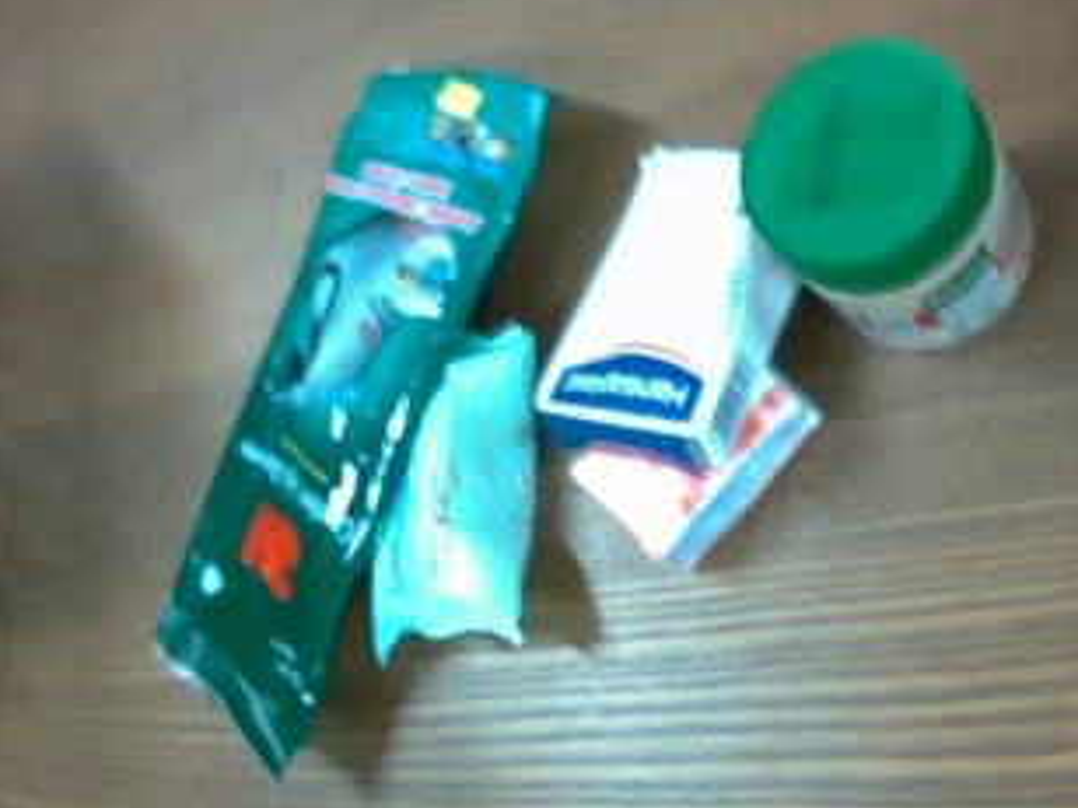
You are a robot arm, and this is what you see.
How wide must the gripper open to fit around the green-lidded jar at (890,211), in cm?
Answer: Something like 6.2 centimetres.
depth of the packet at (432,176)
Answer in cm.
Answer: It's about 45.8 centimetres away.
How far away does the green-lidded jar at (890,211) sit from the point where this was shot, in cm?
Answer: Approximately 29.8 centimetres.
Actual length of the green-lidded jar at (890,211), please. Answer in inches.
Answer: Estimated 3.7 inches.
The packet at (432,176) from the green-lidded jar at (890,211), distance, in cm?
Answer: About 22.1 centimetres.
